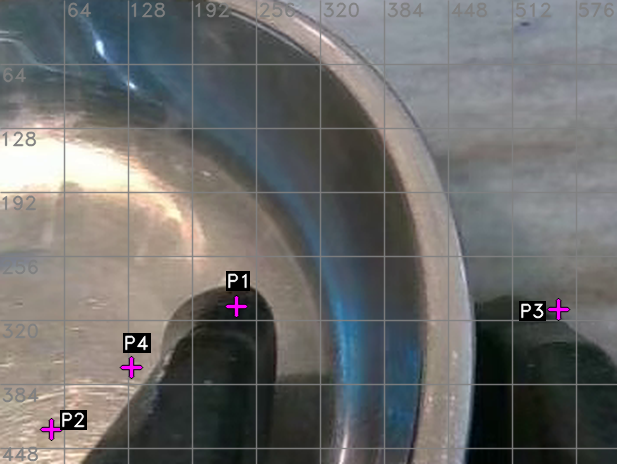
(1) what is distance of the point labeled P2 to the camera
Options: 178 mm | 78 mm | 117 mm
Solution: 117 mm
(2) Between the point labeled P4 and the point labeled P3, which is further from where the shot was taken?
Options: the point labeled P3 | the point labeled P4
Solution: the point labeled P4
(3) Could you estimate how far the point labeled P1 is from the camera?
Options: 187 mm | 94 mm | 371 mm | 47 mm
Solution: 94 mm
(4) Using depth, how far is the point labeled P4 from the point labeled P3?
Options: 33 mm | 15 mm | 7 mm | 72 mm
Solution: 72 mm
